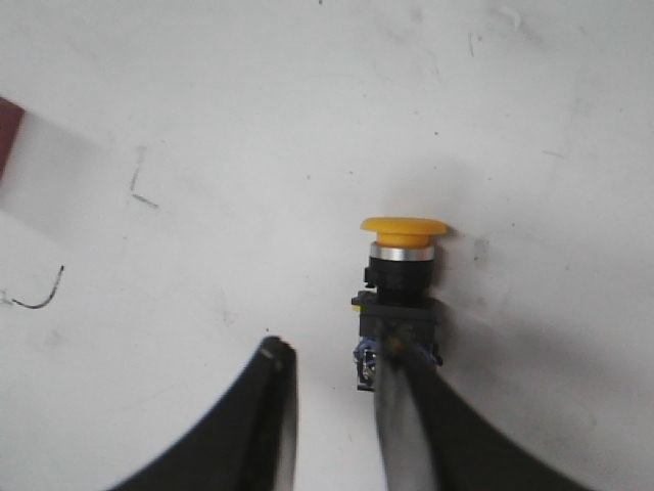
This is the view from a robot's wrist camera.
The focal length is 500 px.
[INFO] camera-to-pixel (47, 17) distance (inches): 11.2
[INFO] camera-to-pixel (180, 299) distance (inches): 10.7
[INFO] camera-to-pixel (586, 319) distance (inches): 8.8
[INFO] camera-to-pixel (445, 118) distance (inches): 9.3
[INFO] camera-to-pixel (420, 146) distance (inches): 9.4
[INFO] camera-to-pixel (198, 172) distance (inches): 10.5
[INFO] depth reading for pixel (343, 128) (inches): 9.8
